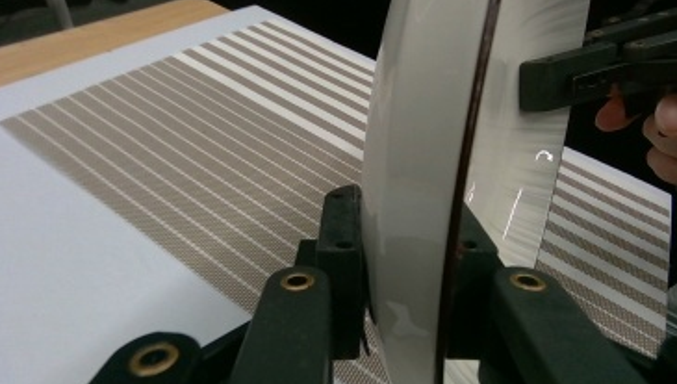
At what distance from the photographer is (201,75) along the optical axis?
0.371 metres

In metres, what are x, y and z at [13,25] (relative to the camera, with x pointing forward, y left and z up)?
(1.360, 1.069, 0.550)

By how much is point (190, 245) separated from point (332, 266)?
0.613ft

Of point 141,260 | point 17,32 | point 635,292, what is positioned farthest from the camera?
point 17,32

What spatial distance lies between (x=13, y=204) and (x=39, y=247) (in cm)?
4.1

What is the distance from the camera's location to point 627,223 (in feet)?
1.031

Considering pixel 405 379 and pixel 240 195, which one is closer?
pixel 405 379

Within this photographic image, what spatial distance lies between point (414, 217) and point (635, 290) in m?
0.286

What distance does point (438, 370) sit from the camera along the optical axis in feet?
0.230

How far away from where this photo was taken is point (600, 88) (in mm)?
174

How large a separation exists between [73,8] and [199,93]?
1.530 metres

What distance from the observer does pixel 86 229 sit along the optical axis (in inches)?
9.53

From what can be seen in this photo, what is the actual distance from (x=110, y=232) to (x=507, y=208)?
227 mm

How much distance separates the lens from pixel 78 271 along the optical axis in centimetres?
22.3

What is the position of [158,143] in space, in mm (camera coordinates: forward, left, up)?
(301, 133, 36)

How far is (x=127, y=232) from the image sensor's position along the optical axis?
0.803ft

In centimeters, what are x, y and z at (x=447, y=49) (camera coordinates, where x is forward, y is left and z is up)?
(6.2, -1.7, 2.2)

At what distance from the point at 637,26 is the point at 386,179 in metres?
0.187

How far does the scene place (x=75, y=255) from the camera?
0.230 meters

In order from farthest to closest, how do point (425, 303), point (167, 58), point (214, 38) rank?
1. point (214, 38)
2. point (167, 58)
3. point (425, 303)

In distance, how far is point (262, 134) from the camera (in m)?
0.326

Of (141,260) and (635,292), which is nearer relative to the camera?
(141,260)

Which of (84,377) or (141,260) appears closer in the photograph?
(84,377)
